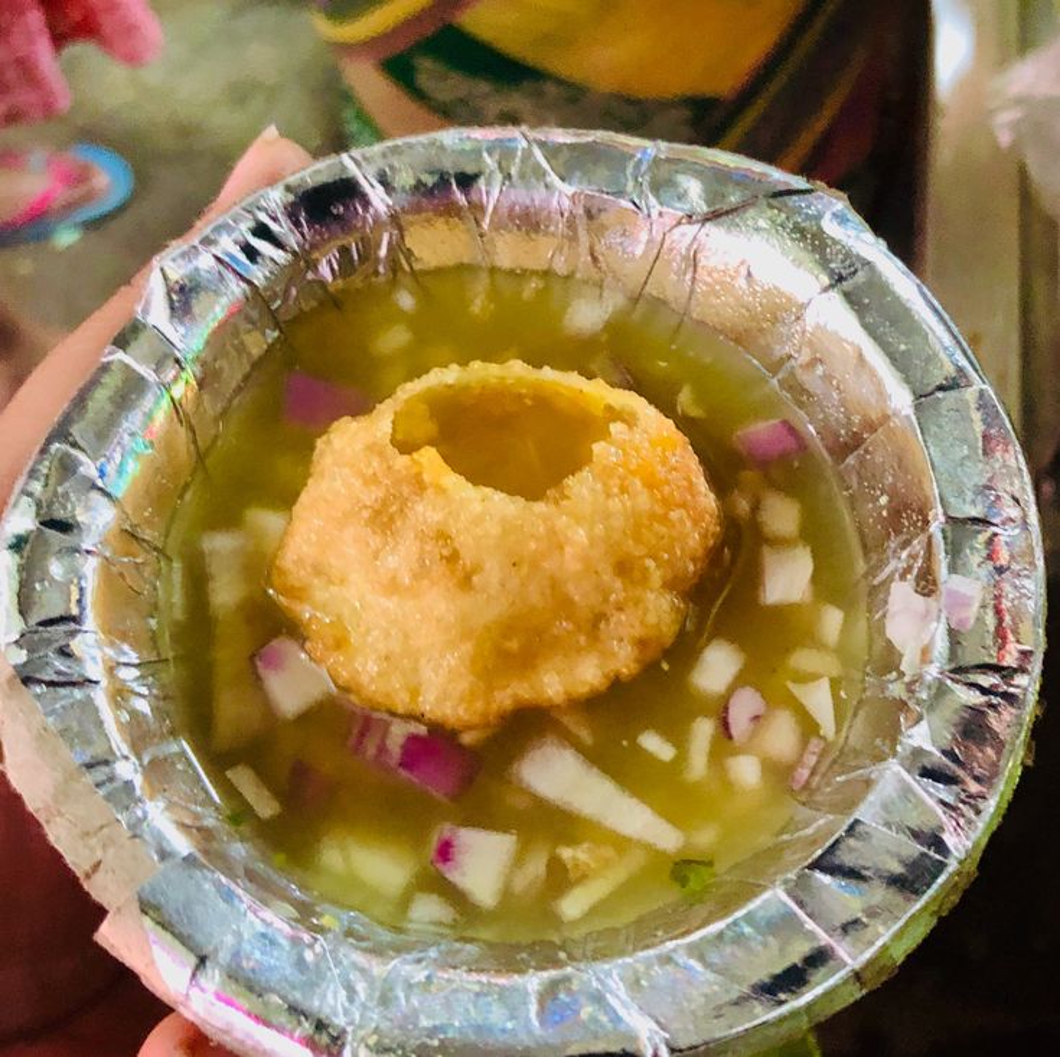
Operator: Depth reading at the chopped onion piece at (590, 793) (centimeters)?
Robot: about 18.9 cm
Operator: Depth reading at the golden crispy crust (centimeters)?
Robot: about 18.9 cm
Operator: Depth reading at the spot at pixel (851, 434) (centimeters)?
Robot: about 20.7 cm
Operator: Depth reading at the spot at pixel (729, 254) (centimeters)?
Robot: about 21.3 cm
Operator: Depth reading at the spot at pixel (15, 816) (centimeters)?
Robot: about 21.1 cm
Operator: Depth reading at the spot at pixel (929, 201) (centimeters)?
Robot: about 25.7 cm
